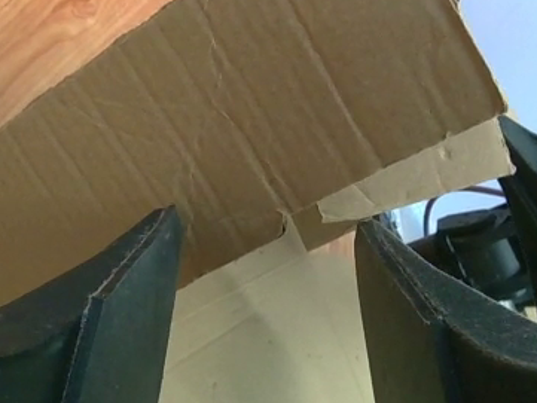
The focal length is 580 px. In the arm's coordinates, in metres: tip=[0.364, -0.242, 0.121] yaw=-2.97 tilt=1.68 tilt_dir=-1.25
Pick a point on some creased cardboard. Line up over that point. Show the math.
Creased cardboard: at (316, 63)
Spot straight below the gripper: (265, 221)
Offset right in the image ≈ -0.025 m (as if seen from straight overhead; perspective puts the point's pixel right of the landing spot)
Offset up in the image ≈ 0.012 m
Image right, in the arm's axes = (cos(yaw), sin(yaw)) = (cos(-2.97), sin(-2.97)) = (-0.985, -0.171)
Image up, in the arm's axes = (-sin(yaw), cos(yaw)) = (0.171, -0.985)
Move = offset right × image right + offset up × image up = -0.025 × (-0.985, -0.171) + 0.012 × (0.171, -0.985) = (0.027, -0.008) m
Target = tip + move = (0.364, -0.242) + (0.027, -0.008) = (0.391, -0.250) m
Length of the move = √(0.027² + (-0.008)²) = 0.028 m
Lined up before moving (within 0.02 m)? 0.028 ≥ 0.02, so no
